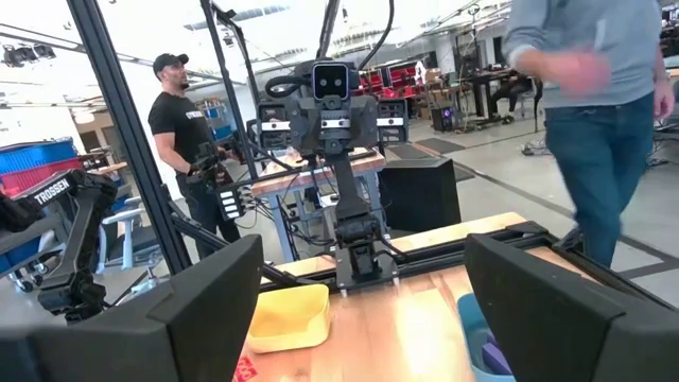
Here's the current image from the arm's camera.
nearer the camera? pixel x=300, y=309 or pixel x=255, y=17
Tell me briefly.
Looks like pixel x=300, y=309.
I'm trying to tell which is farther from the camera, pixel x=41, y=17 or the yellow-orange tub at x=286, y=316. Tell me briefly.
Pixel x=41, y=17, I'd say.
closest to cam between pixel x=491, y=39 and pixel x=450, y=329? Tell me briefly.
pixel x=450, y=329
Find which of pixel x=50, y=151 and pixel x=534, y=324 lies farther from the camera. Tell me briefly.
The farther one is pixel x=50, y=151.
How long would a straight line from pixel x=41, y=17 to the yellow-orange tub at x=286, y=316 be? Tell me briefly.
Estimated: 14.4 feet.
